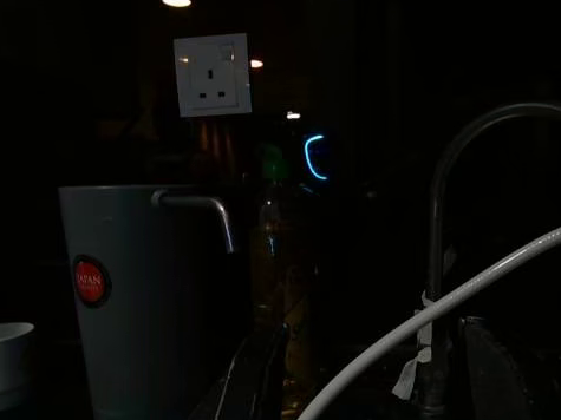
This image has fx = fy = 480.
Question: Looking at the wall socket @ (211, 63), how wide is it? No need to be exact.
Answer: Around 3 in across.

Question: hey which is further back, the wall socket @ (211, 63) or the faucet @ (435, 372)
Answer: I think the wall socket.

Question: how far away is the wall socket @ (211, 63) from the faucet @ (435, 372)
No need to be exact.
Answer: Just about 16 in.

